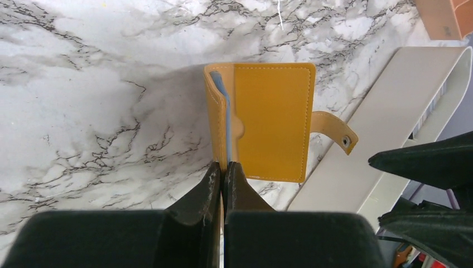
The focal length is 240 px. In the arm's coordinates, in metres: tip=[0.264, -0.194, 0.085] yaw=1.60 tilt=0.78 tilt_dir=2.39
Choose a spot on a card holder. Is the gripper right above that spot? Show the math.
Card holder: at (263, 119)
Spot straight below the gripper: (181, 135)
Gap right in the picture ≈ 0.051 m
Gap up in the picture ≈ 0.017 m
Picture right, in the arm's axes = (cos(yaw), sin(yaw)) = (cos(1.60), sin(1.60)) = (-0.029, 1.000)
Picture up, in the arm's axes = (-sin(yaw), cos(yaw)) = (-1.000, -0.029)
Move = gap right × picture right + gap up × picture up = 0.051 × (-0.029, 1.000) + 0.017 × (-1.000, -0.029) = (-0.018, 0.051) m
Goal = tip + move = (0.264, -0.194) + (-0.018, 0.051) = (0.246, -0.143) m
Distance to move = √((-0.018)² + 0.051²) = 0.054 m
Lined up (within 0.02 m)? 0.054 ≥ 0.02, so no
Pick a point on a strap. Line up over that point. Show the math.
Strap: at (327, 125)
Spot straight below the gripper: (181, 135)
Gap right in the picture ≈ 0.099 m
Gap up in the picture ≈ 0.009 m
Picture right, in the arm's axes = (cos(yaw), sin(yaw)) = (cos(1.60), sin(1.60)) = (-0.029, 1.000)
Picture up, in the arm's axes = (-sin(yaw), cos(yaw)) = (-1.000, -0.029)
Move = gap right × picture right + gap up × picture up = 0.099 × (-0.029, 1.000) + 0.009 × (-1.000, -0.029) = (-0.012, 0.099) m
Goal = tip + move = (0.264, -0.194) + (-0.012, 0.099) = (0.252, -0.095) m
Distance to move = √((-0.012)² + 0.099²) = 0.100 m
Lined up to begin with (within 0.02 m)? 0.100 ≥ 0.02, so no
